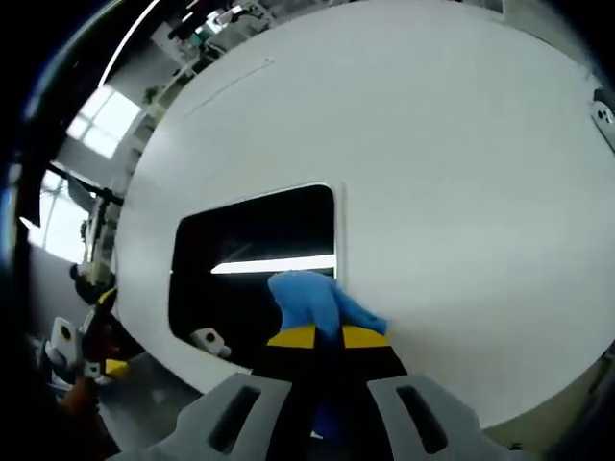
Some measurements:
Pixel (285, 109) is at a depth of 22 cm.
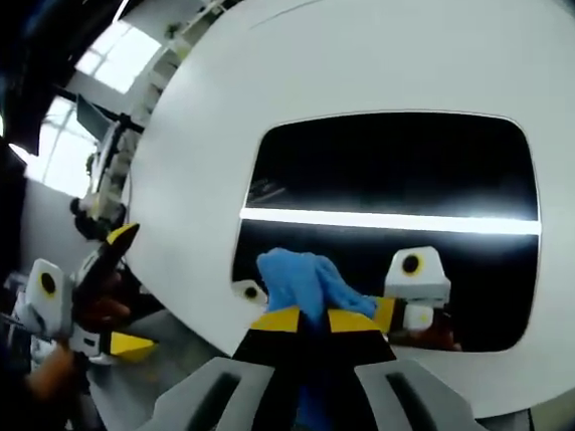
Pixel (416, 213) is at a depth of 11 cm.
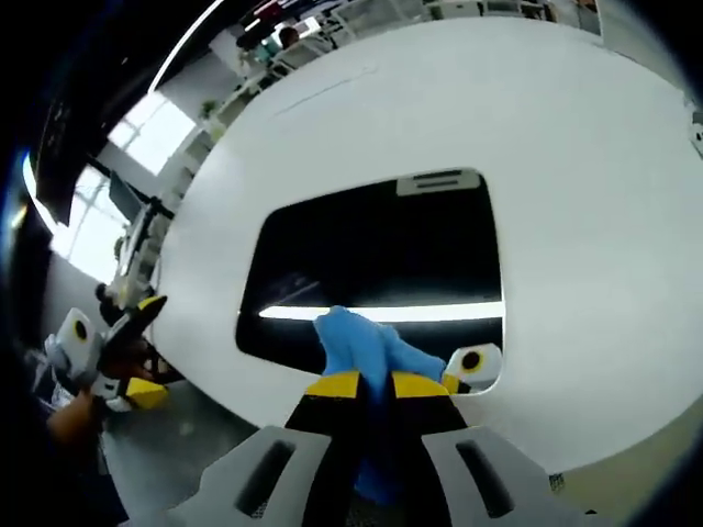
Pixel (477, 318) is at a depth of 12 cm.
